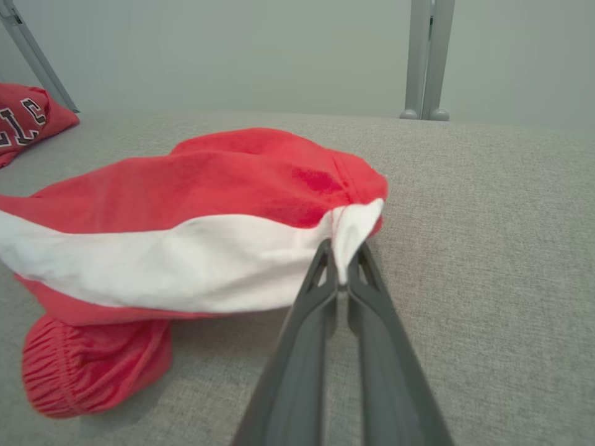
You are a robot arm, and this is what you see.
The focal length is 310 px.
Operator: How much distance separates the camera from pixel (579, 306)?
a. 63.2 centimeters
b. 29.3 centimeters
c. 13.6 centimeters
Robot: c
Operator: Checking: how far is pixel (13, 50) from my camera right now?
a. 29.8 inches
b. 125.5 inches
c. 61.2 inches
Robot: a
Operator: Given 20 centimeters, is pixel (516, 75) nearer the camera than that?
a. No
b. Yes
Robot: a
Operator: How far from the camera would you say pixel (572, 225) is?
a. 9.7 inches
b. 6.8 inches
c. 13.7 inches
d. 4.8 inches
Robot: b
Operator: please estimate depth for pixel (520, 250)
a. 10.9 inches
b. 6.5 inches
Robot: b
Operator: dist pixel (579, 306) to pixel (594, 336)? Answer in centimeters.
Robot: 1.5 centimeters
